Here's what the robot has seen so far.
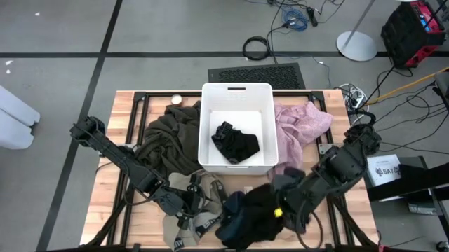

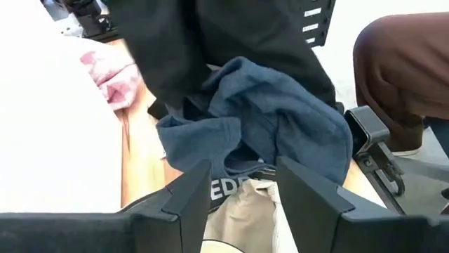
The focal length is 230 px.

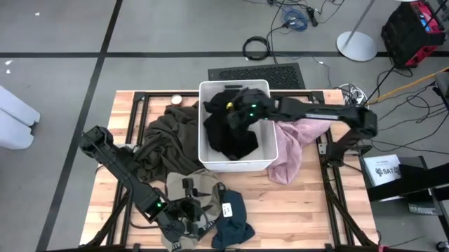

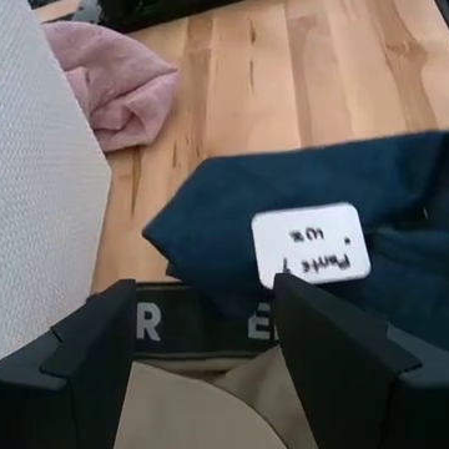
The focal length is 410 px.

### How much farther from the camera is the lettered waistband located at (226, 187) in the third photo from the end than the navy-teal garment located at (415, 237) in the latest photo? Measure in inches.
2.2 inches

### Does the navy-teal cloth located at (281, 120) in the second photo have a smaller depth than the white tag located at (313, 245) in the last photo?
No

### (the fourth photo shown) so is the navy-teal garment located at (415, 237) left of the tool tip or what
No

